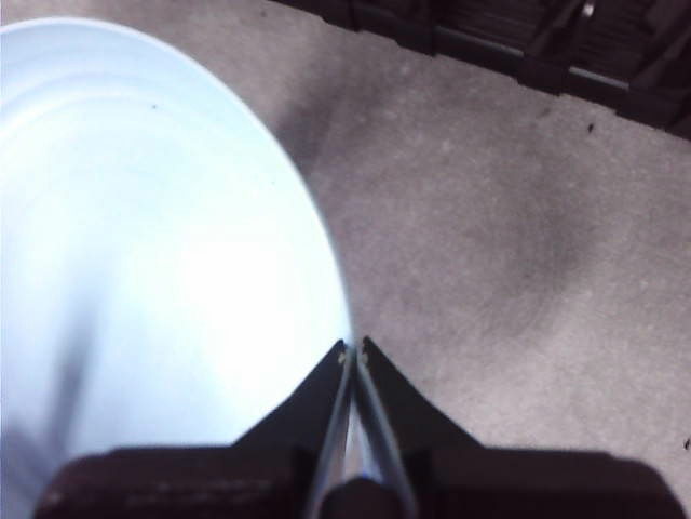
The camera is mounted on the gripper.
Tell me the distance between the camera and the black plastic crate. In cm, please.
24.4cm.
